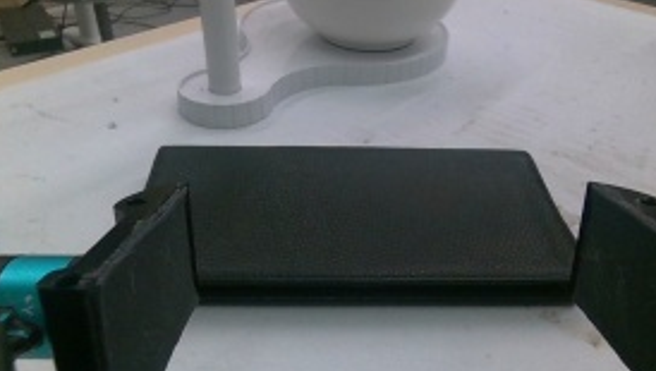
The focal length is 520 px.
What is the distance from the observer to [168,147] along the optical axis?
264mm

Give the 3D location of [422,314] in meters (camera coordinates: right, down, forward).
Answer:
(0.038, 0.052, 0.205)

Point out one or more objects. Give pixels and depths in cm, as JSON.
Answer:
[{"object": "black wallet", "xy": [365, 219], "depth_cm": 22.6}]

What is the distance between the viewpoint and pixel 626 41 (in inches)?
18.95

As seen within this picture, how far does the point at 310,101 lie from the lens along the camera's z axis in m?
0.351

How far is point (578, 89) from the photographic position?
0.388 metres

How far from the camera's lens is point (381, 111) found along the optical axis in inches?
13.59

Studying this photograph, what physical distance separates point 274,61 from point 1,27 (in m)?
2.031

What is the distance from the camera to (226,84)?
1.060ft

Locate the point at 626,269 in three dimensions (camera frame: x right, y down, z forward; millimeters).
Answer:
(52, 15, 89)

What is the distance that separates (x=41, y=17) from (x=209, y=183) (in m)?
2.152

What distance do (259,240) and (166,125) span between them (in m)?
0.140

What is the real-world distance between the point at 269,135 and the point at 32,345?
0.245 meters

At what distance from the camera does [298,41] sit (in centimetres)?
39.8

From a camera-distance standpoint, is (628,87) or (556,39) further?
(556,39)

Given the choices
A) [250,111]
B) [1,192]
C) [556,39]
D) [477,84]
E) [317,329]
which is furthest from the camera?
[556,39]

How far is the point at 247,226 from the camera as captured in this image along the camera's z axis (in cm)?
22.0

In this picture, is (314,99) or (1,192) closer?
(1,192)
